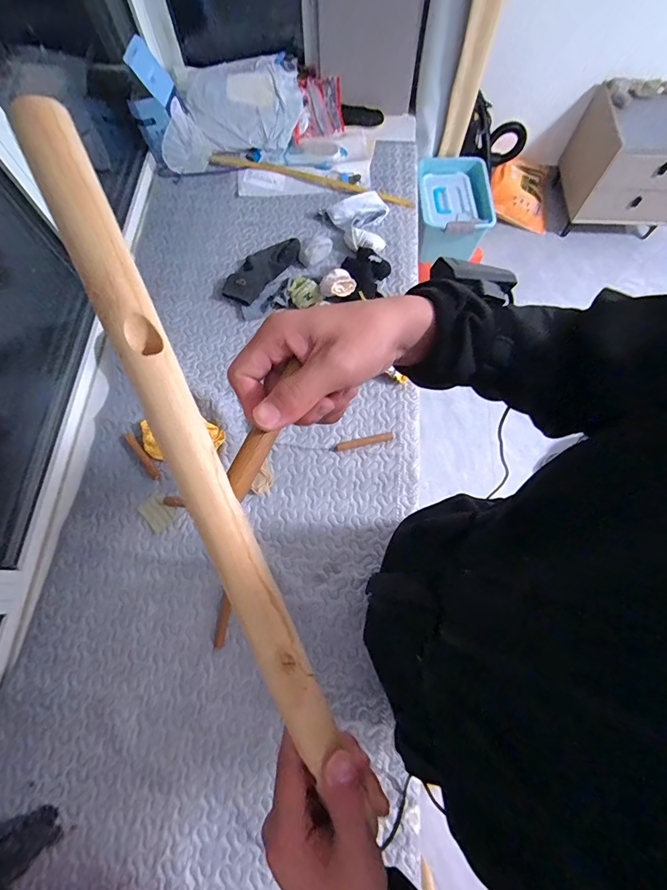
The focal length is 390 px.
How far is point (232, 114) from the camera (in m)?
0.997
